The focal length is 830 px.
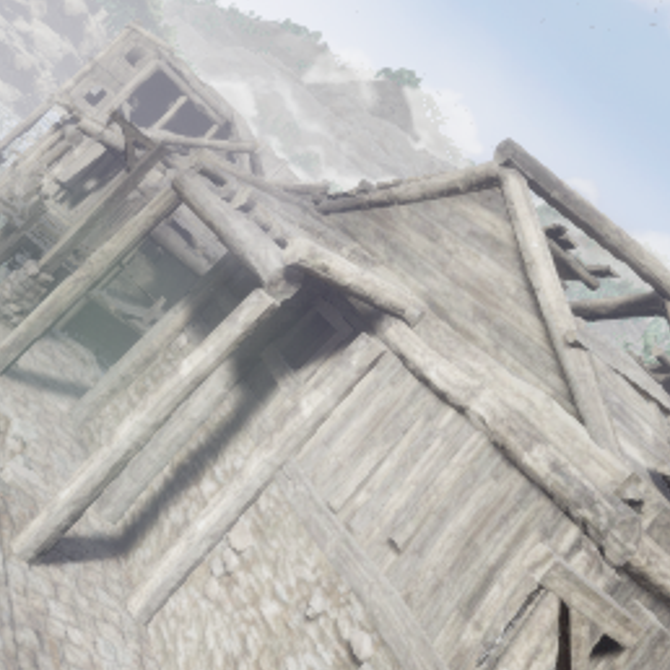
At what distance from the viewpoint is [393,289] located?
41.6 ft

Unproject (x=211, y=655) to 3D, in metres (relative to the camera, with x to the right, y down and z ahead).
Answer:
(-1.54, 3.90, 12.09)

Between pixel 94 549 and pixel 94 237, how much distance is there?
13.8 m

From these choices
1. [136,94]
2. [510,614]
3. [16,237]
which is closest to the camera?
[510,614]

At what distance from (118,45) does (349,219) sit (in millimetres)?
30060

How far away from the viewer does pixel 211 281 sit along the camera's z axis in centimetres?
1639

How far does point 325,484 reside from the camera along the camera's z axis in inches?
483

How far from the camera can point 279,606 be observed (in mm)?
11798

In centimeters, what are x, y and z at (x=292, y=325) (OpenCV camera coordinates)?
(-69, -28, 1441)

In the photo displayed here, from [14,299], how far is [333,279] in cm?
864

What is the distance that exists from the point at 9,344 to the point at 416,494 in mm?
8210

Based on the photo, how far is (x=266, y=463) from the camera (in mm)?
12835

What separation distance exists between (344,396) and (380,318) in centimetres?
130

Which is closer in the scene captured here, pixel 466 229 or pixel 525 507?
pixel 525 507

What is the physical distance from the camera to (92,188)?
30186 millimetres

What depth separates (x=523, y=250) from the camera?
11.7 meters

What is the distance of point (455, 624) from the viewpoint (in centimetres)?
1005

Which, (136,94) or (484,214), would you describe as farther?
(136,94)

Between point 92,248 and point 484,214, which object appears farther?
point 92,248

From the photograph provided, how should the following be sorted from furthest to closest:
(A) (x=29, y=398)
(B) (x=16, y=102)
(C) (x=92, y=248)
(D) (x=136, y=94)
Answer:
(B) (x=16, y=102), (D) (x=136, y=94), (C) (x=92, y=248), (A) (x=29, y=398)

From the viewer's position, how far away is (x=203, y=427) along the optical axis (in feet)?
47.7

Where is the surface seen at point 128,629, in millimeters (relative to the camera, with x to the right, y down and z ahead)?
(-2725, 3733, 12622)

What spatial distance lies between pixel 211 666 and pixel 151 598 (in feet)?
4.84
